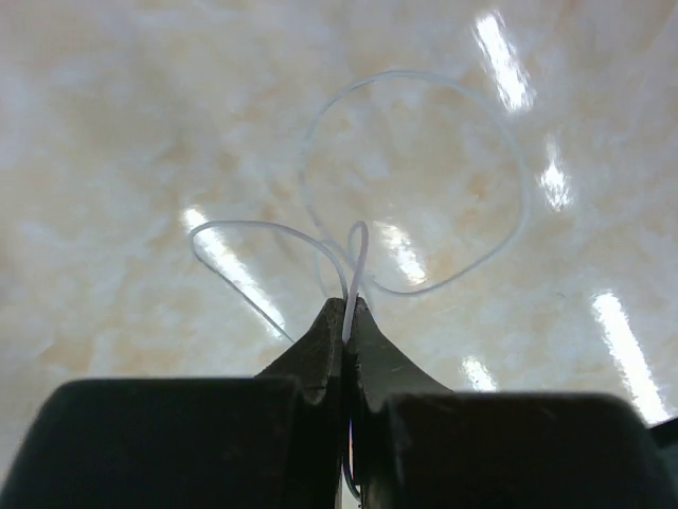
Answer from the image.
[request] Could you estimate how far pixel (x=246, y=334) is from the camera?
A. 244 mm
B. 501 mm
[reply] A
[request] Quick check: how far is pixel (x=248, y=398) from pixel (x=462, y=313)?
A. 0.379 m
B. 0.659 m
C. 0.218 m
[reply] C
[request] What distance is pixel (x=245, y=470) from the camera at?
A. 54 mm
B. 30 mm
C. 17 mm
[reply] B
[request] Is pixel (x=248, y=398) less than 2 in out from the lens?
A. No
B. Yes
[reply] B
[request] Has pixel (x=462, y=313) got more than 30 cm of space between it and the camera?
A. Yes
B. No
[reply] B
